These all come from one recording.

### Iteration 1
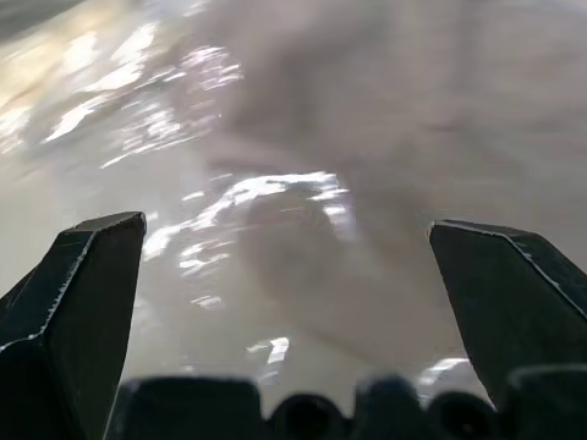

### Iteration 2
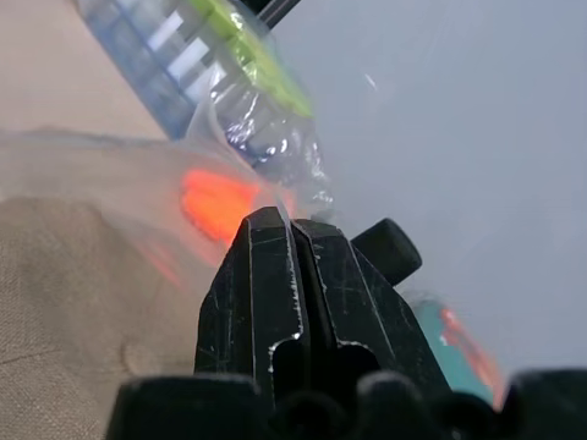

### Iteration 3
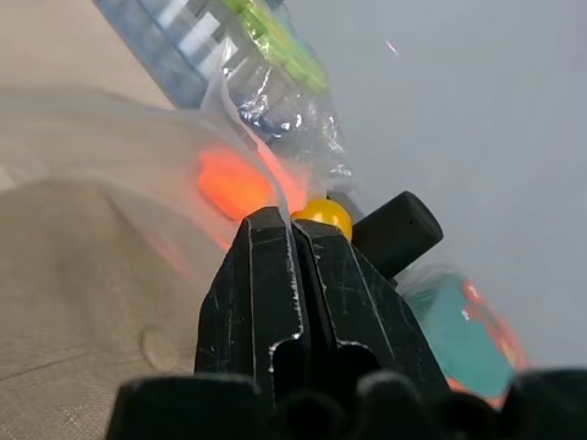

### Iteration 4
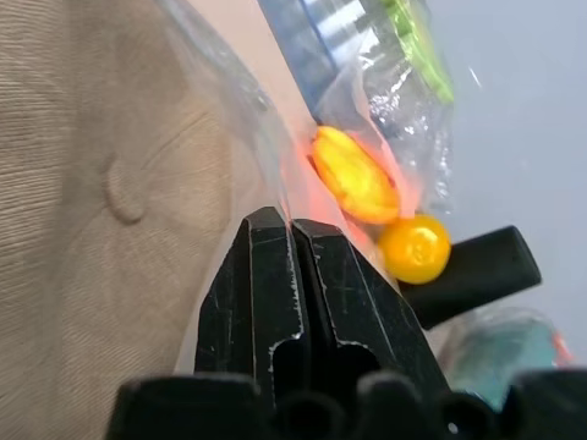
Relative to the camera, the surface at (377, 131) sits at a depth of 432 millimetres.
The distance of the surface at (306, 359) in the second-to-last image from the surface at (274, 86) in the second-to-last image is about 423 millimetres.
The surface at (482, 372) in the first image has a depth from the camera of 85 millimetres.
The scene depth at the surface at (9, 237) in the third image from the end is 183 millimetres.
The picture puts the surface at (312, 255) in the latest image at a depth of 81 millimetres.
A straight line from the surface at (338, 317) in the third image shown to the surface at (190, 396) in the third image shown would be 23 millimetres long.
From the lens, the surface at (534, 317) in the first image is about 71 millimetres away.
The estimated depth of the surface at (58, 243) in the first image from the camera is 70 millimetres.
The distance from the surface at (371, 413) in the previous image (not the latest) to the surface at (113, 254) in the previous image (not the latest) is 218 millimetres.
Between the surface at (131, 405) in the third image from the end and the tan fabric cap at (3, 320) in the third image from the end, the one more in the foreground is the surface at (131, 405) in the third image from the end.
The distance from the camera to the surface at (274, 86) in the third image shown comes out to 459 millimetres.
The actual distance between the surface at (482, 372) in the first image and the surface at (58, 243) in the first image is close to 72 millimetres.
